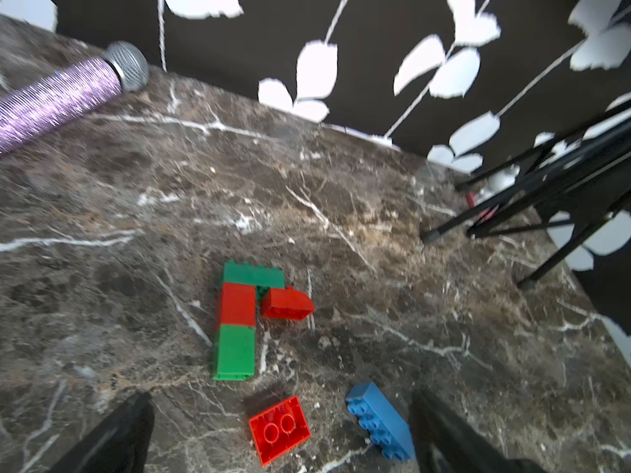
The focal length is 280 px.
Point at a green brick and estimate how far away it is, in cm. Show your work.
Pixel: (234, 343)
Edges: (213, 352), (254, 352)
Size in the image = 254 - 213 = 41 px
Real size ≈ 3.5 cm
Distance = focal length × real size / size in the image = 280 × 3.5 / 41 = 23.9 cm
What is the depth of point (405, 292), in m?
0.391
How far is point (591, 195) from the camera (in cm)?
63.6
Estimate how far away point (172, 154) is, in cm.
36.2
